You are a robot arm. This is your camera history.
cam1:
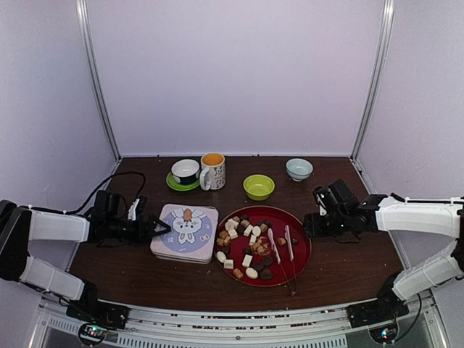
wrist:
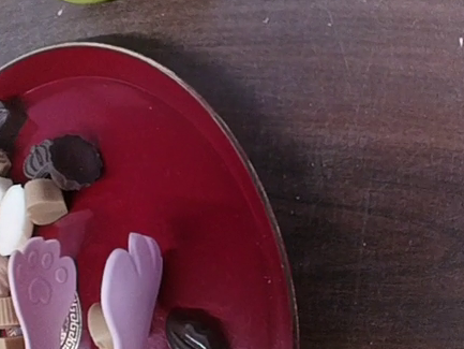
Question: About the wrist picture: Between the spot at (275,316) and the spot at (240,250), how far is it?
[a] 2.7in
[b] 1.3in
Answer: [b]

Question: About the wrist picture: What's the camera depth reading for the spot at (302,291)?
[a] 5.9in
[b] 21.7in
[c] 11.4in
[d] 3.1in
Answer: [a]

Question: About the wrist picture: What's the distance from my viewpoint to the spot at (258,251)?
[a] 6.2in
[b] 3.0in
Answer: [a]

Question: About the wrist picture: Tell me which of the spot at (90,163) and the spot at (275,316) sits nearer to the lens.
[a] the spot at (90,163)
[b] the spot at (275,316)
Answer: [b]

